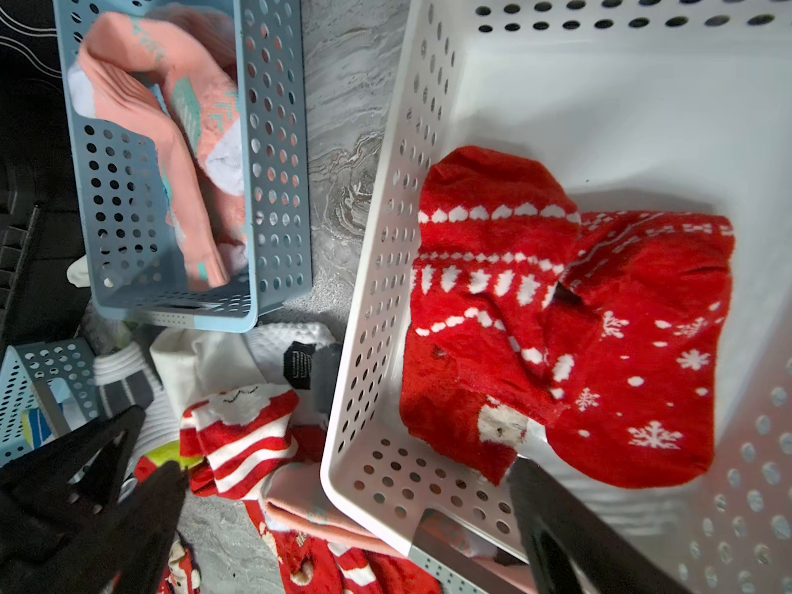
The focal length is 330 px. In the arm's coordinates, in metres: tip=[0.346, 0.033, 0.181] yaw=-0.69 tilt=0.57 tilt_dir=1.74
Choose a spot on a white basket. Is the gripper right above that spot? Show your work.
White basket: pixel (691, 116)
Where the gripper would land: (447, 352)
Gap right in the picture ≈ 0.118 m
Gap up in the picture ≈ 0.129 m
Picture right, in the arm's axes = (cos(yaw), sin(yaw)) = (cos(-0.69), sin(-0.69)) = (0.771, -0.637)
Picture up, in the arm's axes = (-sin(yaw), cos(yaw)) = (0.637, 0.771)
Move = gap right * picture right + gap up * picture up = 0.118 * (0.771, -0.637) + 0.129 * (0.637, 0.771) = (0.173, 0.024) m
Goal = tip + move = (0.346, 0.033) + (0.173, 0.024) = (0.519, 0.057) m
Distance to move = sqrt(0.173^2 + 0.024^2) = 0.175 m
Lined up (within 0.02 m)? 0.175 >= 0.02, so no
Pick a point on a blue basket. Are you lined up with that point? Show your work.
Blue basket: pixel (136, 263)
Where the gripper would land: (447, 352)
Gap right in the picture ≈ -0.318 m
Gap up in the picture ≈ 0.051 m
Picture right, in the arm's axes = (cos(yaw), sin(yaw)) = (cos(-0.69), sin(-0.69)) = (0.771, -0.637)
Picture up, in the arm's axes = (-sin(yaw), cos(yaw)) = (0.637, 0.771)
Move = gap right * picture right + gap up * picture up = -0.318 * (0.771, -0.637) + 0.051 * (0.637, 0.771) = (-0.213, 0.242) m
Goal = tip + move = (0.346, 0.033) + (-0.213, 0.242) = (0.133, 0.275) m
Distance to move = sqrt((-0.213)^2 + 0.242^2) = 0.322 m
Lined up (within 0.02 m)? 0.322 >= 0.02, so no
